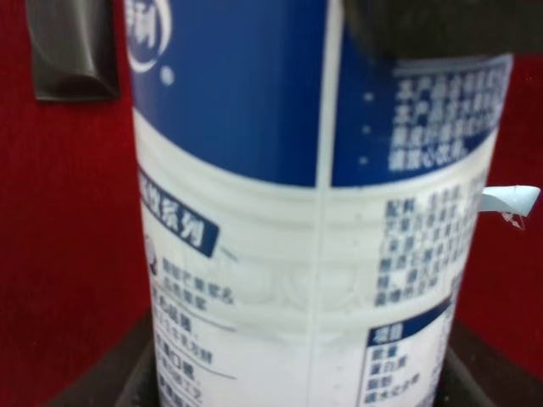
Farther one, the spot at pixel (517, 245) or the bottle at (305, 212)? The spot at pixel (517, 245) is further away.
